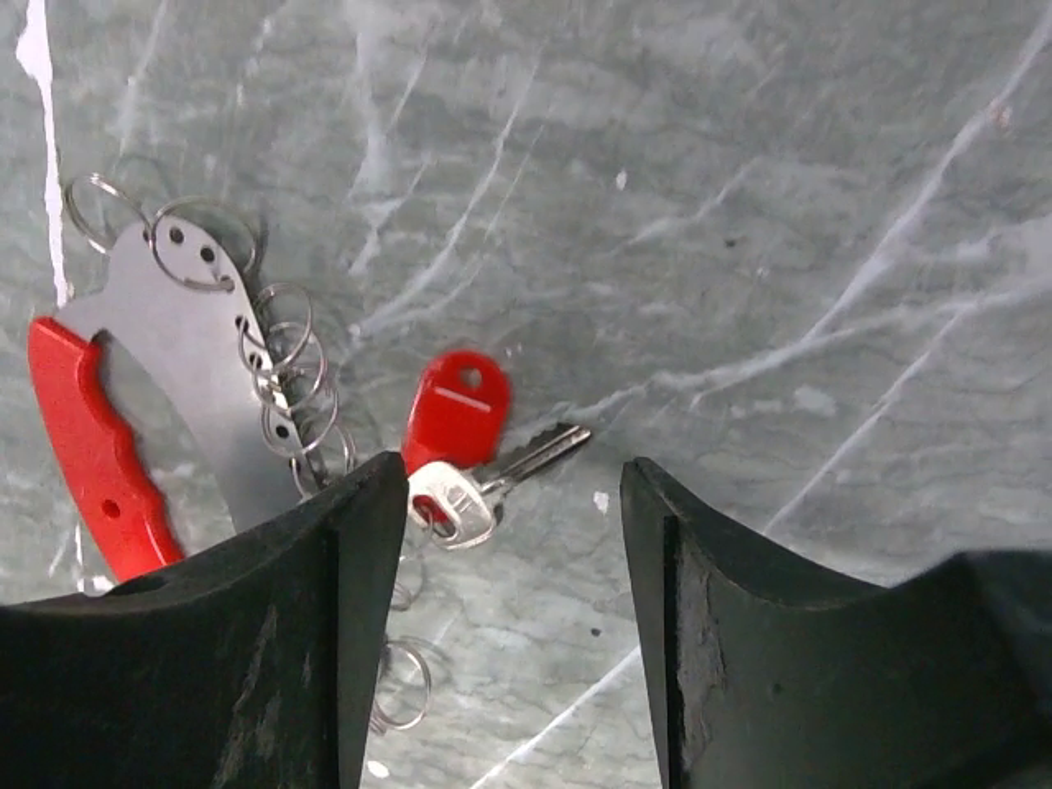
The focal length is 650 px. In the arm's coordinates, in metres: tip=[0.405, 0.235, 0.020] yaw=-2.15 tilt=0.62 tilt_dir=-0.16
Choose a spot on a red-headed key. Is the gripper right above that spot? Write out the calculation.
Red-headed key: at (457, 410)
Going straight down, the gripper lands at: (535, 448)
Offset right in the picture ≈ -0.018 m
Offset up in the picture ≈ 0.009 m
Picture right, in the arm's axes = (cos(yaw), sin(yaw)) = (cos(-2.15), sin(-2.15)) = (-0.547, -0.837)
Picture up, in the arm's axes = (-sin(yaw), cos(yaw)) = (0.837, -0.547)
Move = offset right × picture right + offset up × picture up = -0.018 × (-0.547, -0.837) + 0.009 × (0.837, -0.547) = (0.017, 0.010) m
New position = tip + move = (0.405, 0.235) + (0.017, 0.010) = (0.422, 0.245) m
Distance to move = √(0.017² + 0.010²) = 0.01972 m
Lined up (within 0.02 m)? 0.01972 < 0.02, so yes
